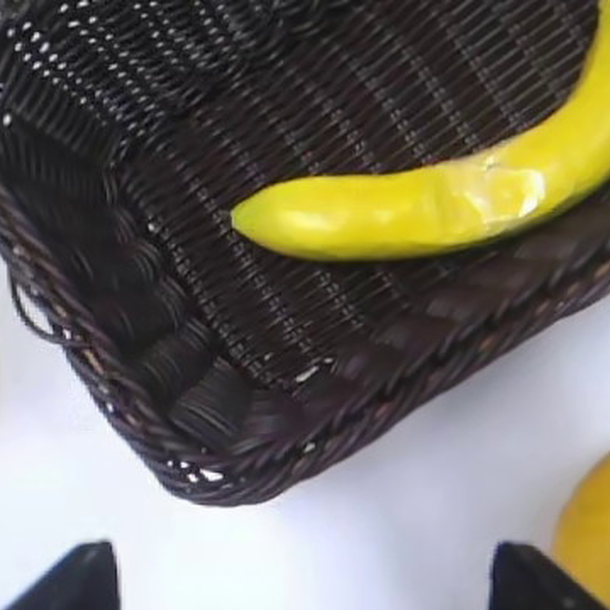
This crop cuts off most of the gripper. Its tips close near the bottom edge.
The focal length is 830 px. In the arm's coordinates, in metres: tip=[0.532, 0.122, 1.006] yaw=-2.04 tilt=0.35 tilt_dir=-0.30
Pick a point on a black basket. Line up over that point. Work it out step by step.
Black basket: pixel (131, 321)
Where the gripper would land: (323, 476)
Gap right in the image ≈ -0.074 m
Gap up in the image ≈ 0.052 m
Image right, in the arm's axes = (cos(yaw), sin(yaw)) = (cos(-2.04), sin(-2.04)) = (-0.452, -0.892)
Image up, in the arm's axes = (-sin(yaw), cos(yaw)) = (0.892, -0.452)
Move = gap right × image right + gap up × image up = -0.074 × (-0.452, -0.892) + 0.052 × (0.892, -0.452) = (0.080, 0.043) m
Goal = tip + move = (0.532, 0.122) + (0.080, 0.043) = (0.612, 0.165) m
Distance to move = √(0.080² + 0.043²) = 0.091 m
Lined up before moving (within 0.02 m)? 0.091 ≥ 0.02, so no
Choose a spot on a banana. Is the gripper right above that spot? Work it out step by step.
Banana: pixel (471, 180)
Where the gripper would land: (323, 476)
Gap right in the image ≈ 0.054 m
Gap up in the image ≈ 0.107 m
Image right, in the arm's axes = (cos(yaw), sin(yaw)) = (cos(-2.04), sin(-2.04)) = (-0.452, -0.892)
Image up, in the arm's axes = (-sin(yaw), cos(yaw)) = (0.892, -0.452)
Move = gap right × image right + gap up × image up = 0.054 × (-0.452, -0.892) + 0.107 × (0.892, -0.452) = (0.071, -0.097) m
Goal = tip + move = (0.532, 0.122) + (0.071, -0.097) = (0.603, 0.025) m
Distance to move = √(0.071² + (-0.097)²) = 0.120 m
Lined up (within 0.02 m)? 0.120 ≥ 0.02, so no
